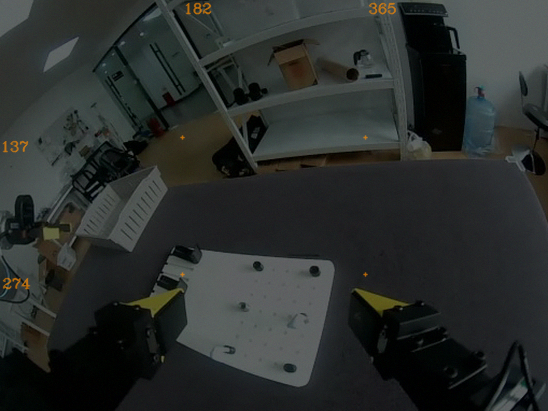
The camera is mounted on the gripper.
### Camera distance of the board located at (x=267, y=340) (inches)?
~9.2in

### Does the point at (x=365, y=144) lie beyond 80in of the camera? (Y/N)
N

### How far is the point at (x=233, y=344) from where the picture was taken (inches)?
~9.5in

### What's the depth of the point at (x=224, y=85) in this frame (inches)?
~130.3in

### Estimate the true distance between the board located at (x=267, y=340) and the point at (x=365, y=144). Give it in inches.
~54.5in

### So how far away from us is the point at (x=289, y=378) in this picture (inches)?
~7.6in

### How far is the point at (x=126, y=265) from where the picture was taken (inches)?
~17.4in

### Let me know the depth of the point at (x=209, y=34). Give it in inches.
~96.9in

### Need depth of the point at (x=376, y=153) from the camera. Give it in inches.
~58.2in

